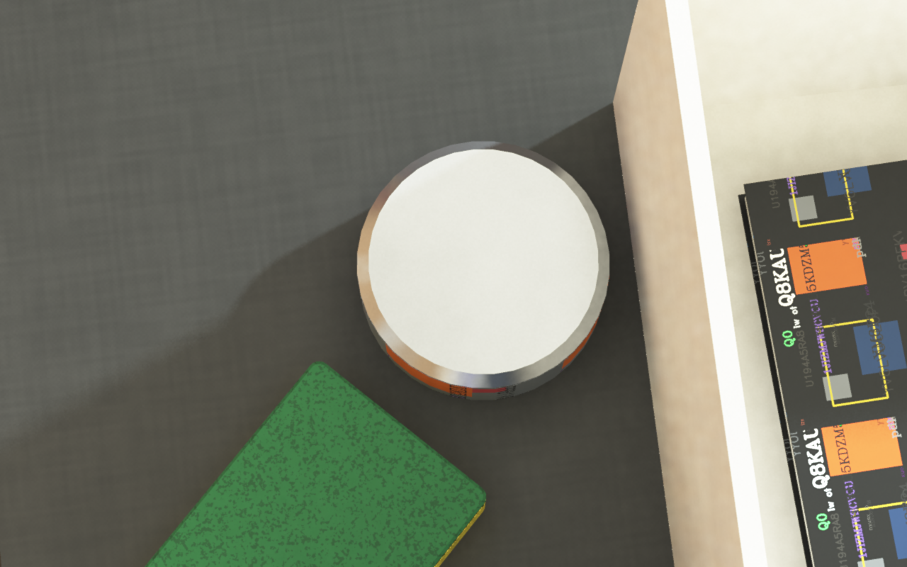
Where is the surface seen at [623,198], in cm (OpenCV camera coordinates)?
(6.0, -3.0, 77.8)

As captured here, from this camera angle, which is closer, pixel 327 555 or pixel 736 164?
pixel 327 555

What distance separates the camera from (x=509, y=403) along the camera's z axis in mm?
763

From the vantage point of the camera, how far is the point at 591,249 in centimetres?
73.8

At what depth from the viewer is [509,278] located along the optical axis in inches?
28.97

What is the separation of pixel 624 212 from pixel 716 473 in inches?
7.03

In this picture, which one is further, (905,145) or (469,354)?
(905,145)

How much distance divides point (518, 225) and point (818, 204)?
0.105 meters

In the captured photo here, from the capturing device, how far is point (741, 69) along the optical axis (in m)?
0.742

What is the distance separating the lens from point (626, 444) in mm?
760

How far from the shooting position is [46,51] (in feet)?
2.587

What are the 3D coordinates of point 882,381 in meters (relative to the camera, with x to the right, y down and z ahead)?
(0.145, 0.033, 0.745)

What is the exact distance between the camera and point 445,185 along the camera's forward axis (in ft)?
2.436

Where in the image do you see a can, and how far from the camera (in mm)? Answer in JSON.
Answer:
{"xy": [482, 270], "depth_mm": 736}

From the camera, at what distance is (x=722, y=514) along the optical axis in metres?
0.614

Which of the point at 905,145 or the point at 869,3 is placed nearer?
the point at 869,3

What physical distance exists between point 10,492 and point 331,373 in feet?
0.396

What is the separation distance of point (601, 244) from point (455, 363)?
0.064 metres
